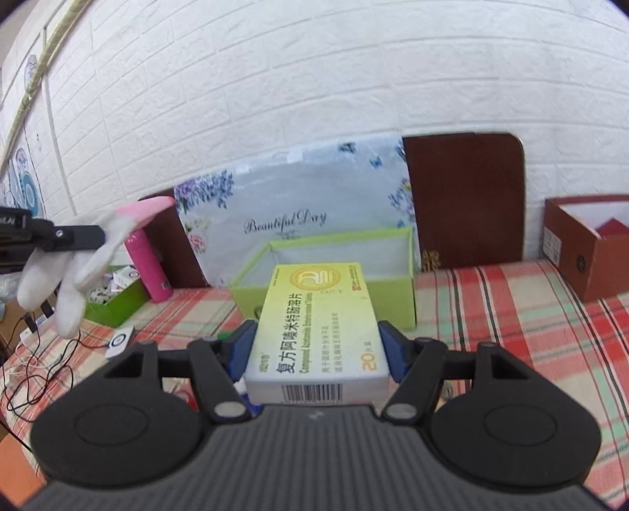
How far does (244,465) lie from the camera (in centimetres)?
4.0

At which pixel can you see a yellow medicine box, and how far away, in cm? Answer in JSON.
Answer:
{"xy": [320, 326], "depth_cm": 12.6}

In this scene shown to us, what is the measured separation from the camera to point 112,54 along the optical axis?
476 millimetres

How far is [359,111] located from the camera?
446mm

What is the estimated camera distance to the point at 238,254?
610mm

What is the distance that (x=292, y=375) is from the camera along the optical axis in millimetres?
102

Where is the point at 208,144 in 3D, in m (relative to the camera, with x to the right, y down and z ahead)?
(-0.215, -0.224, 0.539)

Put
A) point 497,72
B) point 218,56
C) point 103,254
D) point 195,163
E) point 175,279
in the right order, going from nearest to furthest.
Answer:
point 103,254, point 497,72, point 218,56, point 195,163, point 175,279

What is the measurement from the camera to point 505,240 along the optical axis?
449 millimetres

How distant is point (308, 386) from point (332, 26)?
0.518 meters

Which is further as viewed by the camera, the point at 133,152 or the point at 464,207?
the point at 133,152

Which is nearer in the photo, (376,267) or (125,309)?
(376,267)

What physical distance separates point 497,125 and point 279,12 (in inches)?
16.79

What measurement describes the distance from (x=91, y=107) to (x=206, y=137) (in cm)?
44.0

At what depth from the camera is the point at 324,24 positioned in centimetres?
38.4

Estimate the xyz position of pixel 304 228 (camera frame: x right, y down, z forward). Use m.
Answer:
(-0.019, -0.048, 0.542)

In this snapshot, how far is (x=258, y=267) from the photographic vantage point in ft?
1.732

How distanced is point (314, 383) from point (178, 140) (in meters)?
0.613
